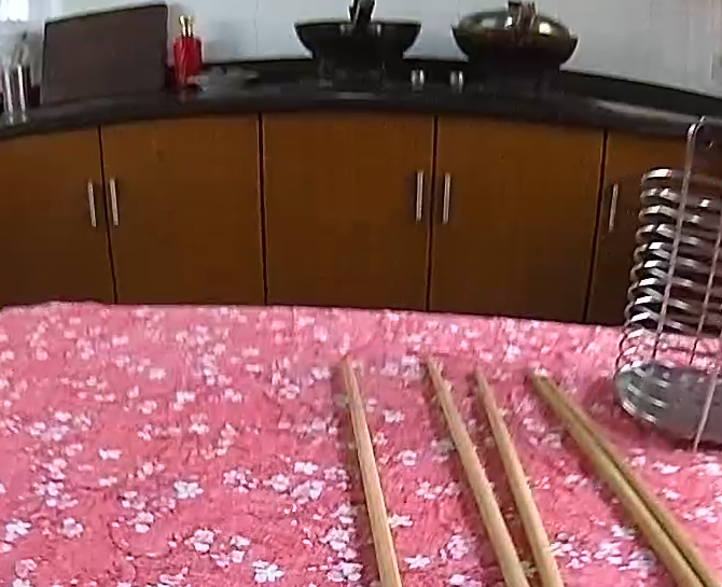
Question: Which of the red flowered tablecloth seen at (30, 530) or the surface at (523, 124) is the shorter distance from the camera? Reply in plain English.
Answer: Of the surface at (523, 124) and the red flowered tablecloth seen at (30, 530), the one nearer the lens is the red flowered tablecloth seen at (30, 530).

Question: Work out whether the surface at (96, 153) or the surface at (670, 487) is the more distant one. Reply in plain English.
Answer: Between the surface at (96, 153) and the surface at (670, 487), the more distant from the lens is the surface at (96, 153).

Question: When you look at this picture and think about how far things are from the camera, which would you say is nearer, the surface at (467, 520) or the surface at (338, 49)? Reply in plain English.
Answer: Of the two, the surface at (467, 520) and the surface at (338, 49), the one nearest the camera is the surface at (467, 520).

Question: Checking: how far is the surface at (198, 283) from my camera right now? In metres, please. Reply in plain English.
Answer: Relative to the camera, the surface at (198, 283) sits at a depth of 1.557 m.

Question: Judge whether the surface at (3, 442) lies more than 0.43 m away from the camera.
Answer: nope

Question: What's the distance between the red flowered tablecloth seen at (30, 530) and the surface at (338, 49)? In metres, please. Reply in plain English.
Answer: Straight-line distance, the red flowered tablecloth seen at (30, 530) to the surface at (338, 49): 1.498 m.

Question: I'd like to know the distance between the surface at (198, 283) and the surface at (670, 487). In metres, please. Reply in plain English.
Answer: As the crow flies, the surface at (198, 283) to the surface at (670, 487) is 1.387 m.

